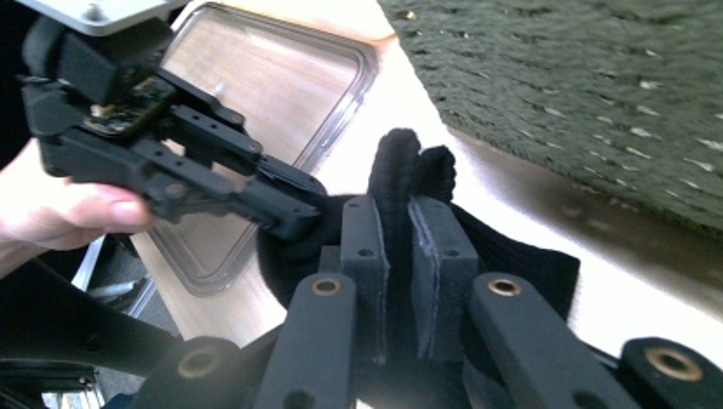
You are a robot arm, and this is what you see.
Question: Please report how much more distance separates the camera from the spot at (160,91) than from the spot at (596,80).
Answer: 93 millimetres

Question: How far away does the black cloth seen at (400,169) sit from the point where this was shot?
Answer: 110 millimetres

Question: The spot at (136,188) is how far from the camera?
Answer: 167 millimetres

Question: Please tell me the depth of the spot at (405,207) as seen from the camera.
Answer: 105 millimetres

Question: Distance, the spot at (86,301) to the spot at (596,80)?
Answer: 511 millimetres

Question: Need to know how much deeper the spot at (86,301) is than the spot at (119,87).
Answer: 252 millimetres

Question: Can you tell how far the spot at (124,359) is from the camera?
Answer: 457 millimetres

